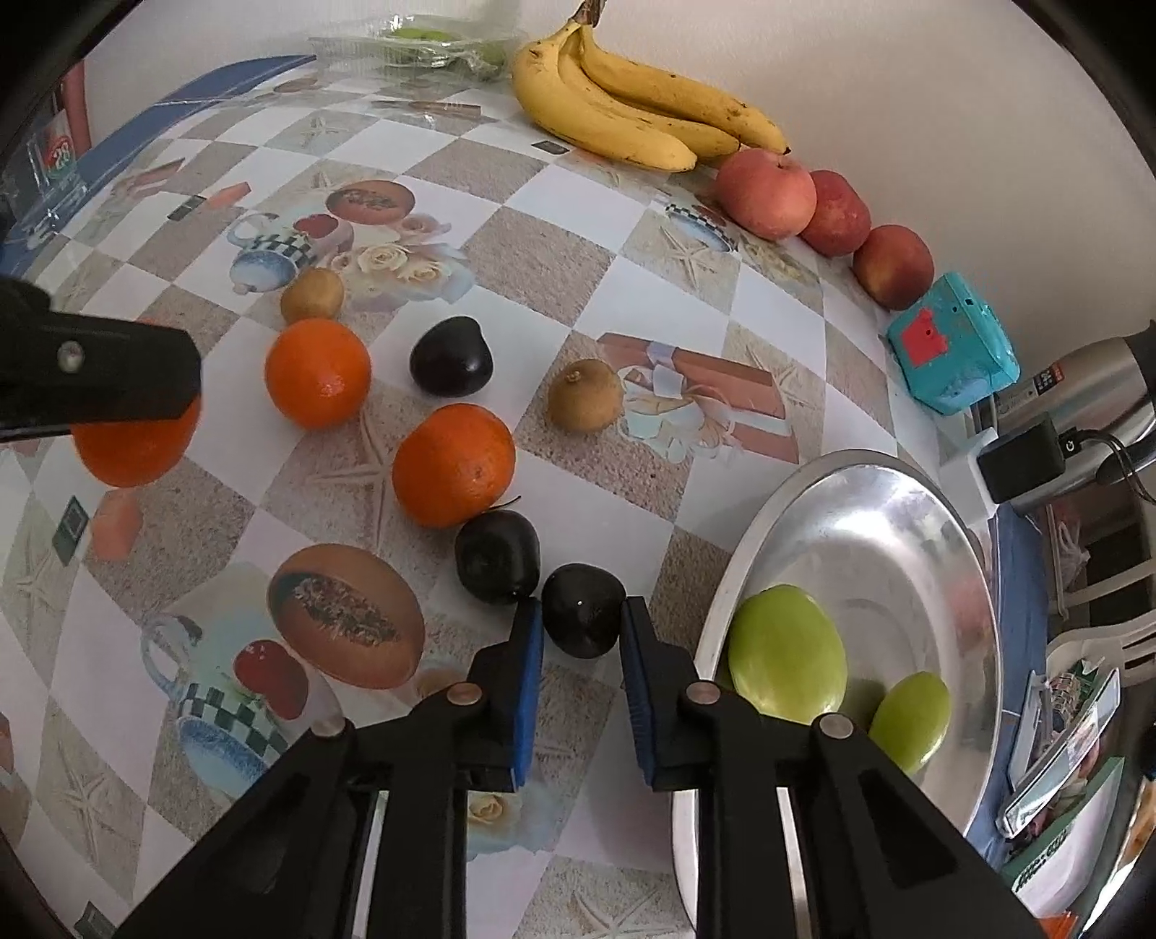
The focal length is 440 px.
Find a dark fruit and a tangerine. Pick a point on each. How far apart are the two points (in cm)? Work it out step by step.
Dark fruit: at (584, 598), depth ≈ 11.6 cm
Tangerine: at (318, 366), depth ≈ 10.9 cm
Gap across the image ≈ 10.1 cm
Depth gap = 11.6 - 10.9 = 0.7 cm
Straight-line distance = sqrt(gap across the image^2 + depth gap^2) = sqrt(10.1^2 + 0.7^2) = 10.1 cm
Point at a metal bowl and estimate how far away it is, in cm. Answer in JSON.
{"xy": [857, 529], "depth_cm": 17.7}
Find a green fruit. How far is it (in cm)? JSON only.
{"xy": [784, 654], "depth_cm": 11.8}
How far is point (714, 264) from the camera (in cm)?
22.0
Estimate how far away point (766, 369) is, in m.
0.20
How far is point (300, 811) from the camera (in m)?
0.05
